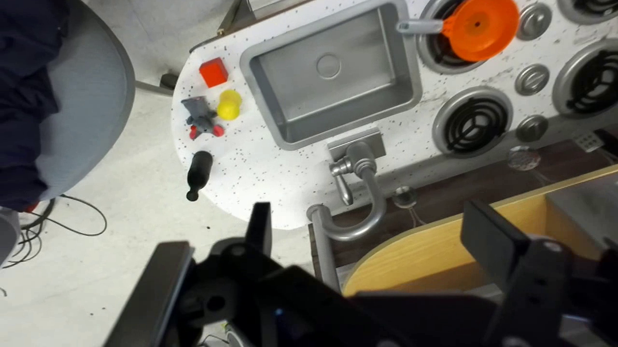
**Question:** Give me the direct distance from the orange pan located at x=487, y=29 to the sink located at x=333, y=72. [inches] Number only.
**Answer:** 9

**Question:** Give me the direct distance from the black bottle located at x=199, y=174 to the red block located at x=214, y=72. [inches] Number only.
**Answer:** 6

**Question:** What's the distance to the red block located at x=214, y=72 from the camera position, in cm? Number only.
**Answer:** 49

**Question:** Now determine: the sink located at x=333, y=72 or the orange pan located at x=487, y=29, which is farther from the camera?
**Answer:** sink

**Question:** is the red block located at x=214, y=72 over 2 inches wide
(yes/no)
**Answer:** No

